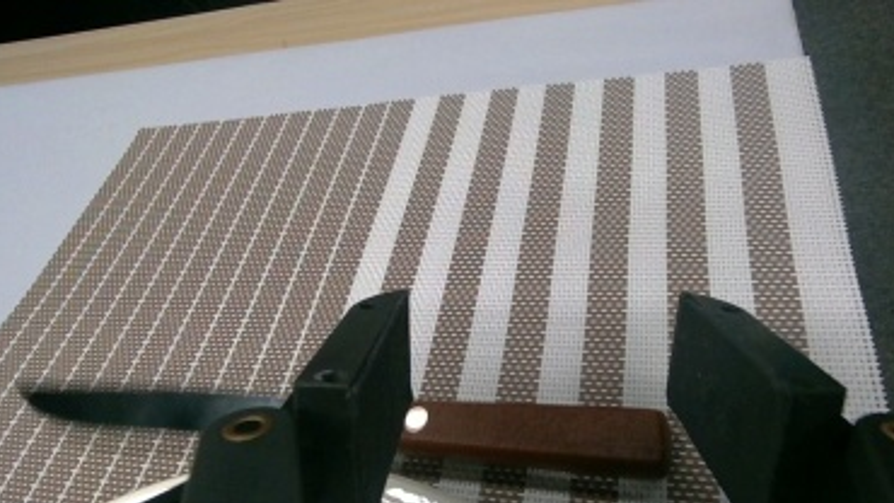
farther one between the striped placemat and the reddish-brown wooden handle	striped placemat
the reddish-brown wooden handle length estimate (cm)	6
